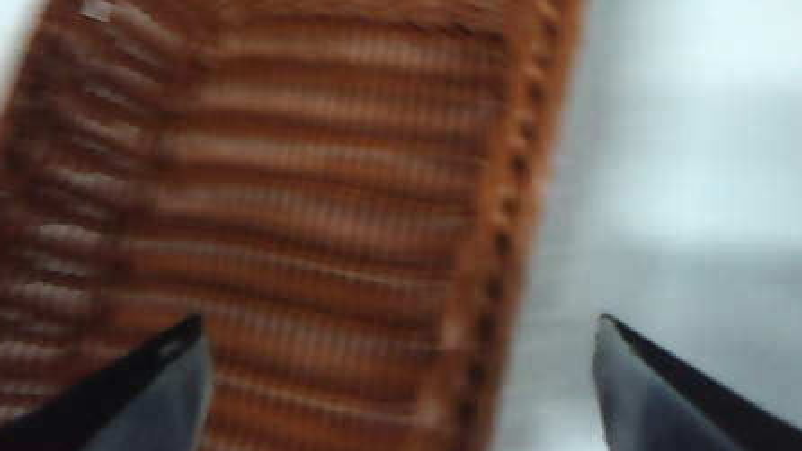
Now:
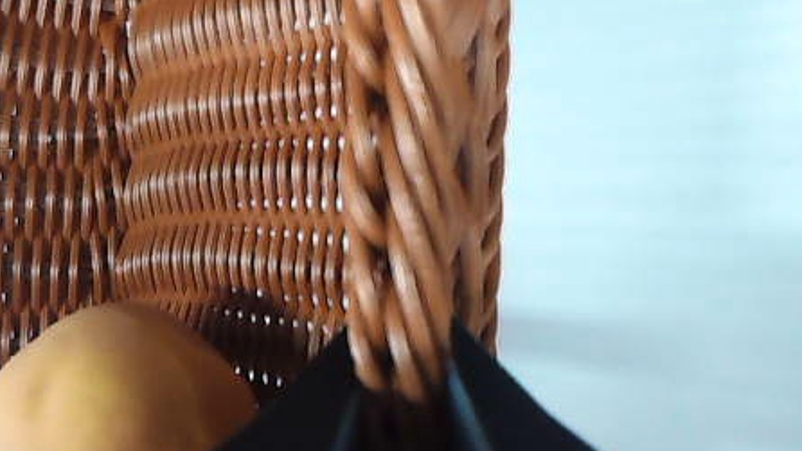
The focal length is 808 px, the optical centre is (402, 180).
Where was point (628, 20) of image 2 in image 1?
out of view
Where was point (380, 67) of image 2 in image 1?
moved
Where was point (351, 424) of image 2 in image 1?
on the gripper
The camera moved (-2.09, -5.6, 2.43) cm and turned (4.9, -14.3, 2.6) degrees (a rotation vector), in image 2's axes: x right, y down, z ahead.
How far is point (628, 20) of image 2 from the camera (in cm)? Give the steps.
Match in image 1: out of view, so can't triangulate
Estimated depth ≈ 32.5 cm
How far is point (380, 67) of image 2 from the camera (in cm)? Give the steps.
Match in image 1: it moved, so can't triangulate
Estimated depth ≈ 11.1 cm
